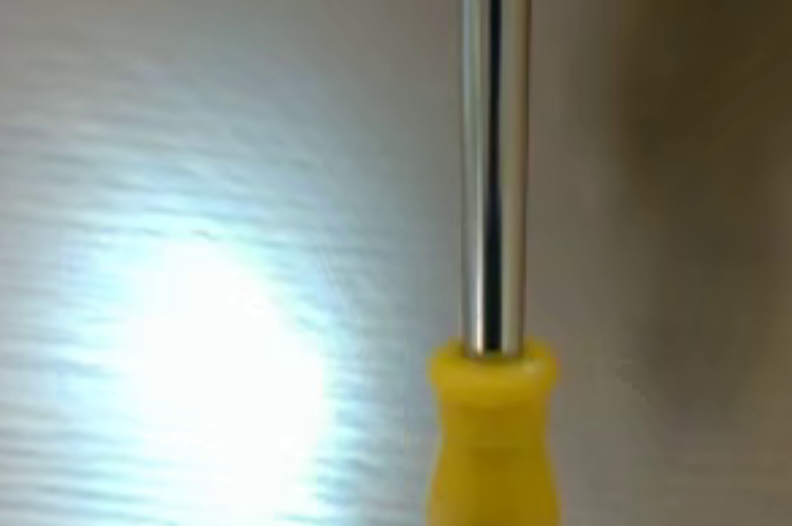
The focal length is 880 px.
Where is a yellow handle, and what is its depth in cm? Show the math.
Position in the image: (495, 489)
Opposite edges: (432, 483), (554, 483)
Apparent size = 554 - 432 = 122 px
Actual size: about 1.1 cm
Distance = focal length * actual size / apparent size = 880 * 1.1 / 122 = 7.9 cm
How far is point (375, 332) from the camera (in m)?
0.165
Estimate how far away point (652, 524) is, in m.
0.184
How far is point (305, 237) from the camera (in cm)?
15.7
